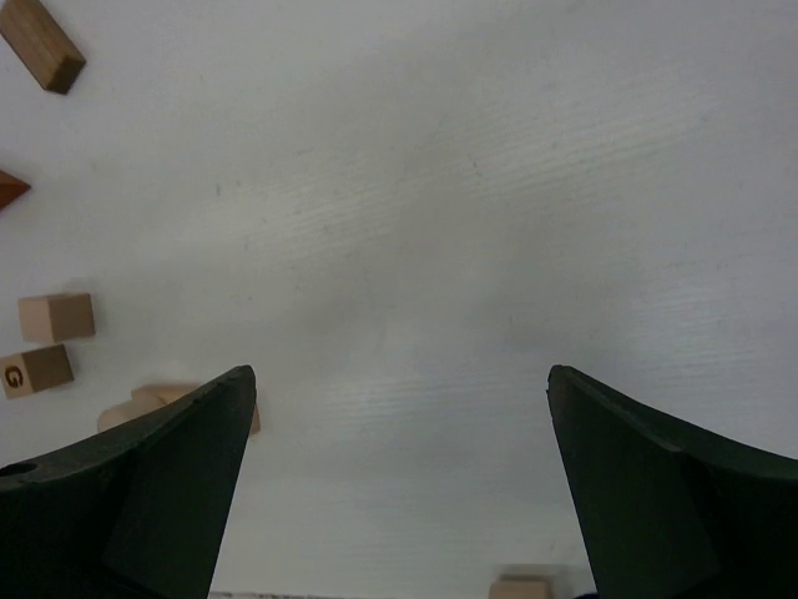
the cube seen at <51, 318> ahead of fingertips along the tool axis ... 11 centimeters
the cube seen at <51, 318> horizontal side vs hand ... left
